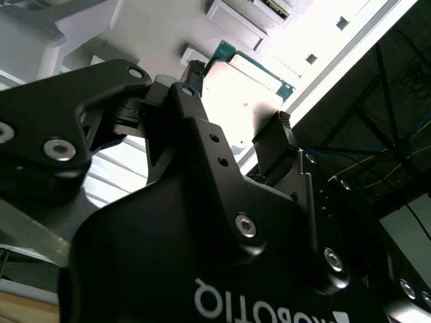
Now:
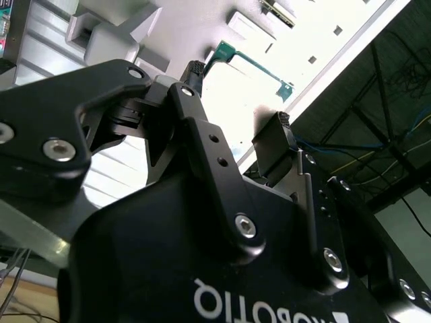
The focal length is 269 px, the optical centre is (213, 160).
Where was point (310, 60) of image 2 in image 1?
[309, 59]
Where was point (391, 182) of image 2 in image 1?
[394, 186]
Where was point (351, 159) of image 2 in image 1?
[352, 162]
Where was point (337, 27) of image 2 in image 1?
[341, 19]
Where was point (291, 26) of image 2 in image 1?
[285, 17]
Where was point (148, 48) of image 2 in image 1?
[111, 44]
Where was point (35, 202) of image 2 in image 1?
on the gripper
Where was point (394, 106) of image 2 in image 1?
[398, 108]
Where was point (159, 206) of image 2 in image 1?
on the gripper
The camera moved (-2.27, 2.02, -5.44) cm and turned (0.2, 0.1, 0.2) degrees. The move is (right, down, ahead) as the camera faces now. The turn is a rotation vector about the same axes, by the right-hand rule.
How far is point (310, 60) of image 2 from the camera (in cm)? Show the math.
Same point in image 1: (309, 59)
Lens distortion: small
Corrected for the turn = (309, 59) rotated by (-0.2, -0.1, -0.2) degrees = (308, 60)
Disparity in x = 308 - 310 = -2 px, too small to triangulate
Estimated depth: about 33.0 cm
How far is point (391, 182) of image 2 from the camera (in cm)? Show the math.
Same point in image 1: (394, 186)
Lens distortion: small
Corrected for the turn = (394, 186) rotated by (-0.2, -0.1, -0.2) degrees = (393, 186)
Disparity in y = 186 - 182 = 4 px, too small to triangulate
Estimated depth: about 156.0 cm
